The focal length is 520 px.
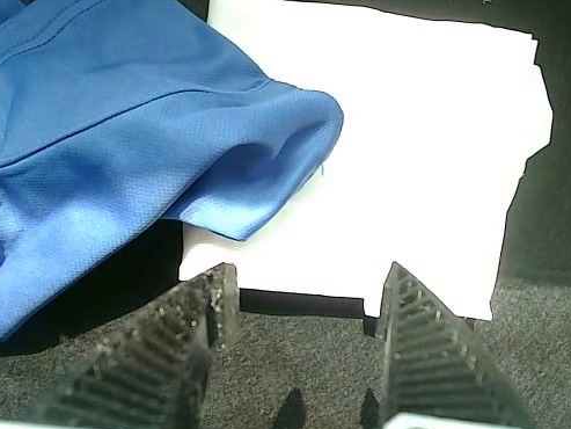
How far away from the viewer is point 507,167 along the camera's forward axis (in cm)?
27.8

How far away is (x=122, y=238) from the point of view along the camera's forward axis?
206mm

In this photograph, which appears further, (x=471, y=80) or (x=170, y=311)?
(x=471, y=80)

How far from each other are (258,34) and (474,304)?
0.567ft

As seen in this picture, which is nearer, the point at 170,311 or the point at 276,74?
the point at 170,311

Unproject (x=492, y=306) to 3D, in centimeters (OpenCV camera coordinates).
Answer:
(11.3, 5.0, 29.8)

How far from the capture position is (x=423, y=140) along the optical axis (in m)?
0.271

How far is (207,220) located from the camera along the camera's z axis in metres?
0.227

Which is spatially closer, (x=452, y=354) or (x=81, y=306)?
(x=452, y=354)

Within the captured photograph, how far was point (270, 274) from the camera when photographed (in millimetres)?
252

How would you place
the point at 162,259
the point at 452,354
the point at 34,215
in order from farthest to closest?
the point at 162,259 → the point at 34,215 → the point at 452,354

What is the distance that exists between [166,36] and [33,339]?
6.25 inches

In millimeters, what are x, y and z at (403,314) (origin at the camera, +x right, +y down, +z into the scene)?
(26, 22, 117)

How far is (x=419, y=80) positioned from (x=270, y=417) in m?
0.190

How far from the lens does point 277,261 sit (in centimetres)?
25.3

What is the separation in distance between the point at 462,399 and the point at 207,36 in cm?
19.2

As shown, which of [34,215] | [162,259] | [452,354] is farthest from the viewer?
[162,259]

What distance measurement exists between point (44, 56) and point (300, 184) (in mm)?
121

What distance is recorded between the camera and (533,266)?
11.87 inches

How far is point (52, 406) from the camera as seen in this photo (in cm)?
8.5

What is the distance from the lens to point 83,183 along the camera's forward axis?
0.201 m

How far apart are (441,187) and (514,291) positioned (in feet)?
0.257

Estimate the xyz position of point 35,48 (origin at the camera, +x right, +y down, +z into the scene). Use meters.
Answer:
(-0.104, -0.069, 0.211)
